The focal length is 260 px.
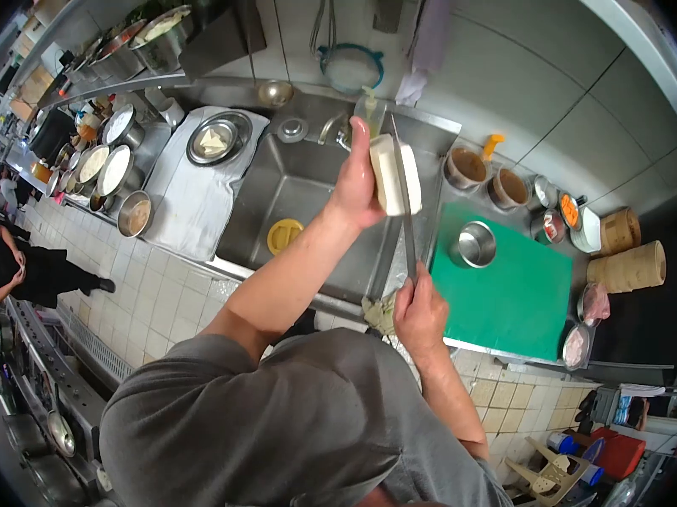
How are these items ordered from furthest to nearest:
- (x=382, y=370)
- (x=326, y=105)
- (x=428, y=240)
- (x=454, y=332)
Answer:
1. (x=326, y=105)
2. (x=428, y=240)
3. (x=454, y=332)
4. (x=382, y=370)

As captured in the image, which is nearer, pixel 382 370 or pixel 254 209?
pixel 382 370

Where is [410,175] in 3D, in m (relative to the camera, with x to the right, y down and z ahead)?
(0.075, -0.081, 0.253)

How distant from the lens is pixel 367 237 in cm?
106.2

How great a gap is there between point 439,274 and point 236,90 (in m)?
1.041

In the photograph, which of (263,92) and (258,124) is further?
(258,124)

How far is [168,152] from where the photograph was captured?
82.4 centimetres

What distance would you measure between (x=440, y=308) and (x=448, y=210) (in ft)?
1.599

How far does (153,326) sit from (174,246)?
1.456 m

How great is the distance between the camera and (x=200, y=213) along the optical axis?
76.4 centimetres

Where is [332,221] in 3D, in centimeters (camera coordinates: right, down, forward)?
(-0.8, -4.1, 33.6)

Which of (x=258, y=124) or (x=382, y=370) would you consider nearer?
(x=382, y=370)

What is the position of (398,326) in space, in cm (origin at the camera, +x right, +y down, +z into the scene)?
(9.0, 10.9, 37.2)

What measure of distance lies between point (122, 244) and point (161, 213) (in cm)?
182.6

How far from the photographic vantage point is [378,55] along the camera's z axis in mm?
528

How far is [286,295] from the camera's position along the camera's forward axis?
13.77 inches

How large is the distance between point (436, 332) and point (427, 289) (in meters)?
0.077

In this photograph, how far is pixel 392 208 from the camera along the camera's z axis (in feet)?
0.949

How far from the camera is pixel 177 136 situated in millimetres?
832

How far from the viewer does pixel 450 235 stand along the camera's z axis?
71.8cm

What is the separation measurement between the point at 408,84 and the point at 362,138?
0.418 meters

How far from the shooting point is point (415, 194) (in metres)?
0.267

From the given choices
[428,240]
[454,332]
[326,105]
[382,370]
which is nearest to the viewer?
[382,370]
